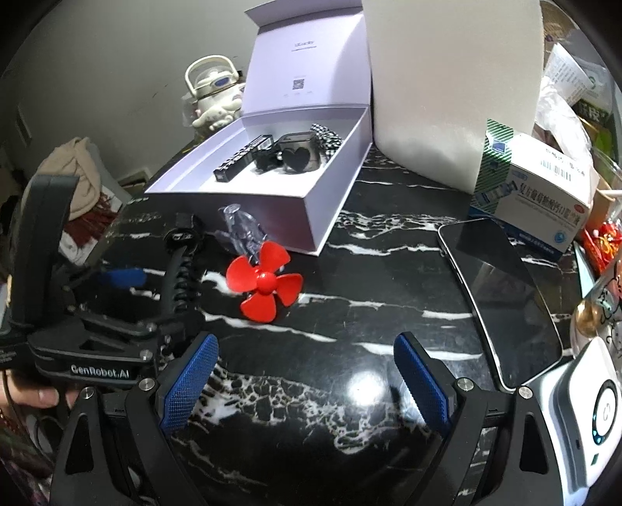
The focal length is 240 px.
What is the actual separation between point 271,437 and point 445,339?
0.411 ft

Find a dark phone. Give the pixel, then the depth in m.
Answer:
[502,300], 0.130 m

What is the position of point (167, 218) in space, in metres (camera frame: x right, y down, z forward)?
(-0.174, -0.060, 0.260)

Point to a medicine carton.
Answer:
[537,195]

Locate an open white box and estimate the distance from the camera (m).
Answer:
(331, 195), 0.197 m

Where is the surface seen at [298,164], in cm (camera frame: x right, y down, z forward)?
(-0.9, -12.0, 26.7)

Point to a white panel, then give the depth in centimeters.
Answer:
(451, 97), 15.5 centimeters

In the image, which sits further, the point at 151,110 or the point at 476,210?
the point at 151,110

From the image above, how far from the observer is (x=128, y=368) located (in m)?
0.085

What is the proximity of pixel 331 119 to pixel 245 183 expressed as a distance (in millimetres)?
156

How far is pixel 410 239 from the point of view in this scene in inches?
7.41

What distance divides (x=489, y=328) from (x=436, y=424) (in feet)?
0.325

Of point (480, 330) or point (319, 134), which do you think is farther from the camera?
point (319, 134)

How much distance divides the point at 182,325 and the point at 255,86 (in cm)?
39.1

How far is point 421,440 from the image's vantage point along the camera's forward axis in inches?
3.84

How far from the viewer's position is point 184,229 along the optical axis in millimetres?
206

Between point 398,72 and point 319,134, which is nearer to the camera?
point 398,72

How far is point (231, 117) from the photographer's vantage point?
34.1 centimetres

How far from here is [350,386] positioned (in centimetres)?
12.9

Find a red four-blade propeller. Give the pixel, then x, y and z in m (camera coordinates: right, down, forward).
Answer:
[264, 284], at (-0.028, 0.013, 0.158)

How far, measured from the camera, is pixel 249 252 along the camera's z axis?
182 mm

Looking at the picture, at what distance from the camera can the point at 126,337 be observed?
0.327ft
